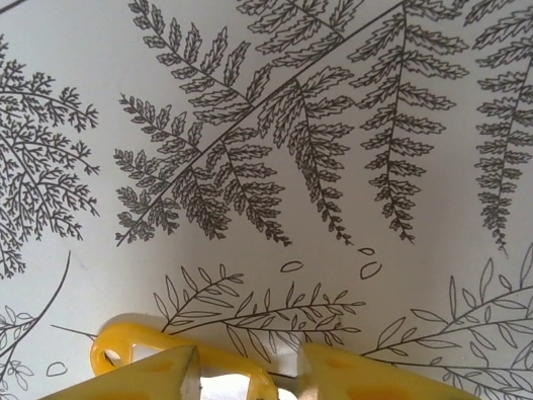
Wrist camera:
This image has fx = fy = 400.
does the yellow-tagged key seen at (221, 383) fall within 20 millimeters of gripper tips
Yes

